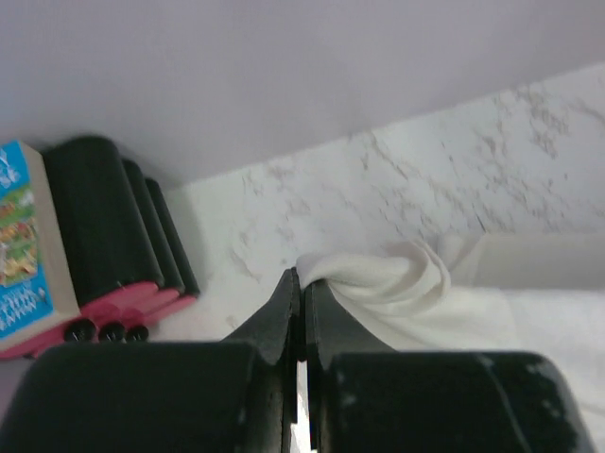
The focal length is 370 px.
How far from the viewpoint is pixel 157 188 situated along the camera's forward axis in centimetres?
55.6

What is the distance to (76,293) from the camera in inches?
14.35

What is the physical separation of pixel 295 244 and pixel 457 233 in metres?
0.238

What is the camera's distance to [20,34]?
0.303 meters

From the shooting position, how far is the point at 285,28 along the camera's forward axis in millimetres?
374

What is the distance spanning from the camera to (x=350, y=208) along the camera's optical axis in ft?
1.859

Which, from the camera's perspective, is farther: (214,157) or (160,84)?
(214,157)

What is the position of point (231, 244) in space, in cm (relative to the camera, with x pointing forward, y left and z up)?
(56.3, 11.6, -2.6)

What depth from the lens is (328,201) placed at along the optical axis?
0.573 metres

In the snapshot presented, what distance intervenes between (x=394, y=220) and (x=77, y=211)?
40.9 cm

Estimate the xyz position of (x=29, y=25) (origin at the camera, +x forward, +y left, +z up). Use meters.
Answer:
(0.298, 0.226, 0.164)

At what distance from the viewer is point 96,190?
40.3 centimetres

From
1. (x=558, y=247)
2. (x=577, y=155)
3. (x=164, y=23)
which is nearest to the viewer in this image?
(x=164, y=23)

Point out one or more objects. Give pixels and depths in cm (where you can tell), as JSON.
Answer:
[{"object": "blue box", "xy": [24, 256], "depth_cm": 34.7}, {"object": "cloth", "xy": [378, 277]}]

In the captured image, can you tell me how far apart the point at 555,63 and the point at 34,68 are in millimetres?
694

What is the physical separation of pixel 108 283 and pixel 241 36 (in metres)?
0.280

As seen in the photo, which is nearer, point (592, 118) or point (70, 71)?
point (70, 71)

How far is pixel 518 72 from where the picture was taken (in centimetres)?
57.1
